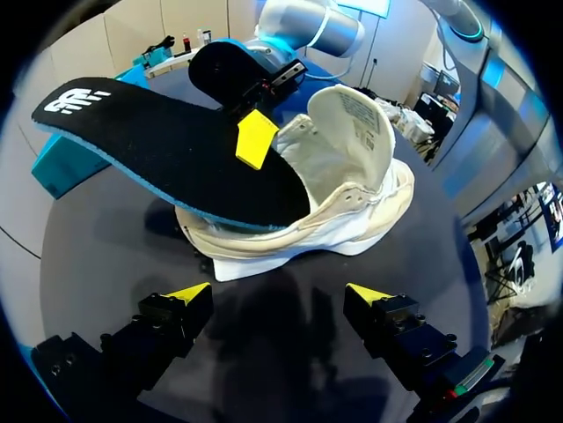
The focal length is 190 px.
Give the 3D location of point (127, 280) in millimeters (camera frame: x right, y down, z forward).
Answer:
(-198, 85, 172)

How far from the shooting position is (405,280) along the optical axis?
19.2cm

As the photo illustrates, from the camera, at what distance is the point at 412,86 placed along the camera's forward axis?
1603mm

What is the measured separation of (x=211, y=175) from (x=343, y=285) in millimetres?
176

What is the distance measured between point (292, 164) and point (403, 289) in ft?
0.676

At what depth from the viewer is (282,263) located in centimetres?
19.1

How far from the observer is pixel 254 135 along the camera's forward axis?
121 millimetres

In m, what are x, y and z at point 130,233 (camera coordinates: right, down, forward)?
(-0.214, 0.025, 0.203)

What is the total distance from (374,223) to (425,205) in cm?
17.8

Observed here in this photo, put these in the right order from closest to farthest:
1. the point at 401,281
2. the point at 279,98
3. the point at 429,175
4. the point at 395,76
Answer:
the point at 279,98, the point at 401,281, the point at 429,175, the point at 395,76

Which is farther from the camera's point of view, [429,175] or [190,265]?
[429,175]

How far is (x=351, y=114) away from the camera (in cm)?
10.9

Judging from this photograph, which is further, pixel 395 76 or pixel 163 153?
pixel 395 76

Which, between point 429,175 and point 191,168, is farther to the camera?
point 429,175

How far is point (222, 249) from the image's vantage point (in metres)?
0.131

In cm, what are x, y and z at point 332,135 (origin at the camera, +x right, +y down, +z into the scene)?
(4.4, -6.8, 14.2)

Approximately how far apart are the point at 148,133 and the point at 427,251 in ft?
1.109

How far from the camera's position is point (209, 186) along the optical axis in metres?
0.093

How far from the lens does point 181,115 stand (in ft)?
0.296

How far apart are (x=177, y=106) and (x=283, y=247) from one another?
121 mm

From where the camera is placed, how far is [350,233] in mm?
165

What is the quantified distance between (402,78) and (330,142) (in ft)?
8.942

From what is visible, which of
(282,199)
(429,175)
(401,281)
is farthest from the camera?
(429,175)
